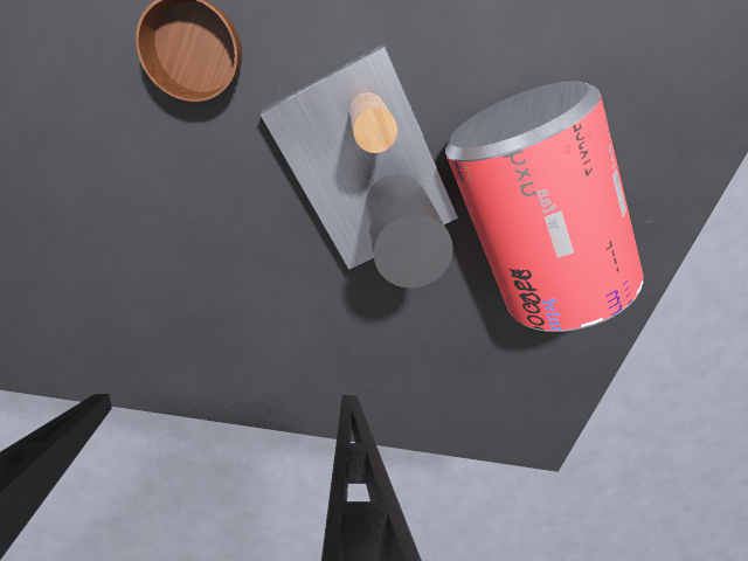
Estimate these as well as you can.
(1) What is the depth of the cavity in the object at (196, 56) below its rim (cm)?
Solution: 2.0
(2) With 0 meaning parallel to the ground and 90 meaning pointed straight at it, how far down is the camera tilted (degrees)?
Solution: 63
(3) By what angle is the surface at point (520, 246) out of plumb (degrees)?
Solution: 50
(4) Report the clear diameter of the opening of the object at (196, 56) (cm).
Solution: 4.2
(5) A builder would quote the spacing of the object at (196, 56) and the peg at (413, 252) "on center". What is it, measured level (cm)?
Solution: 12.6
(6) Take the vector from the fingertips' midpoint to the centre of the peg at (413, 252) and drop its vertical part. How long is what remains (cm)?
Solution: 6.4
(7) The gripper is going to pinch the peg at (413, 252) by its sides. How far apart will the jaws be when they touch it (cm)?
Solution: 3.5
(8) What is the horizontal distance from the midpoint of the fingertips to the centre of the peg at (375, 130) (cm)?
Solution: 7.2
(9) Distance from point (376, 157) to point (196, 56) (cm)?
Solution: 10.1
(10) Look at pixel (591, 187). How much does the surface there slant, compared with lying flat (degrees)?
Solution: 21
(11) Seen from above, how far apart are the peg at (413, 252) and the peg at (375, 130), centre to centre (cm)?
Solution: 5.2
